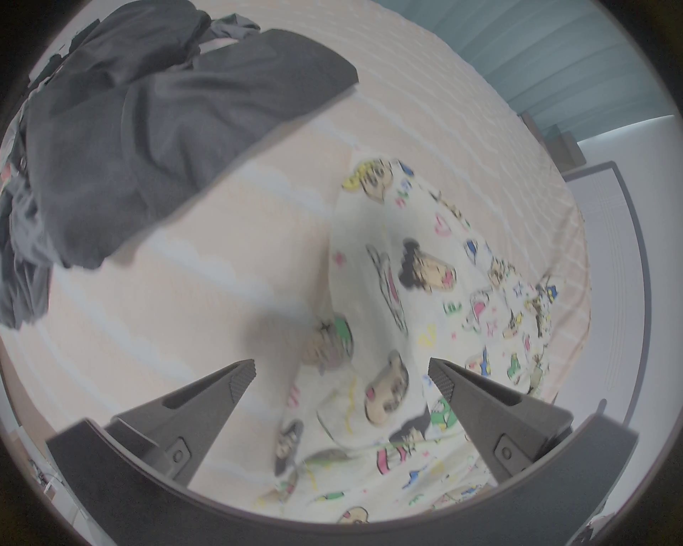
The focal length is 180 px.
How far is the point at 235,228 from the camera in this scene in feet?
0.373

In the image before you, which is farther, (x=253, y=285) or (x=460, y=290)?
(x=460, y=290)

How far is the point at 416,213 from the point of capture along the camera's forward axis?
0.497 feet

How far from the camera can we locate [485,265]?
0.602 feet

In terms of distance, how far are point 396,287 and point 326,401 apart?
0.325 feet

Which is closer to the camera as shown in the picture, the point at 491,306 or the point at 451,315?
the point at 451,315

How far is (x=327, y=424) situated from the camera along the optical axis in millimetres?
111

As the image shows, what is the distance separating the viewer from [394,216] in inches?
5.75

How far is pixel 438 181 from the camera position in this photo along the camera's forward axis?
178mm

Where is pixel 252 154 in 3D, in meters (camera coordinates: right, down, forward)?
(-0.068, -0.092, 0.119)

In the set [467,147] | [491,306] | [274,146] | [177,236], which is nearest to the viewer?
[177,236]

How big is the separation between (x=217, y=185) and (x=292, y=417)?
0.582ft

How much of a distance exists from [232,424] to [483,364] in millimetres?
269

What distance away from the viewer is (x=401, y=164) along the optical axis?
0.533 ft

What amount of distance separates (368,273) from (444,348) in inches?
4.34

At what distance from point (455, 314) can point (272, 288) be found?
168 mm

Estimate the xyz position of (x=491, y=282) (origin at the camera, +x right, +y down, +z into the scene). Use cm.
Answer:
(18.3, 1.1, 18.6)

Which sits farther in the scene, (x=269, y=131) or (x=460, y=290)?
(x=460, y=290)

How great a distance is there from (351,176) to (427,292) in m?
0.118

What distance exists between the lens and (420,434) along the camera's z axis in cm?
13.9

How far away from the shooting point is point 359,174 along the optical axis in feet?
0.472

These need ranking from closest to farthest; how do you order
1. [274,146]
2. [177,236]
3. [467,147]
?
[177,236] < [274,146] < [467,147]

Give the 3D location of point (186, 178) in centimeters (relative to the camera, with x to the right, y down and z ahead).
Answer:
(-9.9, -6.0, 8.8)
